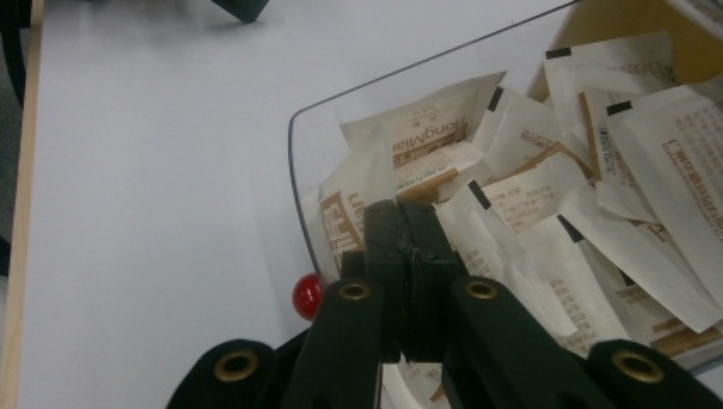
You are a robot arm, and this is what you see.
Prompt: Does the gap between the lens and the sachet at <427, 142> exceed 7 cm?
Response: yes

Prompt: How far does pixel <597, 133> lie from the point of view of this shot? Use cm.
Response: 12.3

Prompt: Which is farther away in this picture, pixel <508, 244> or pixel <19, 266>?
Response: pixel <19, 266>

Prompt: How far from pixel <508, 244> is the sachet at <427, 142>? Use cm.
Response: 7.1

Prompt: Less than 50 cm between the lens and pixel <144, 157>?
Response: yes

Prompt: Could you figure out which of pixel <399, 65> and pixel <635, 23> is farther away?
Response: pixel <399, 65>

Prompt: How far off is pixel <602, 302> from whoever took this picture? Use cm.
Response: 10.8

Prompt: Kindly provide the distance between pixel <144, 157> and pixel <19, 266>. Use cm.
Response: 7.4

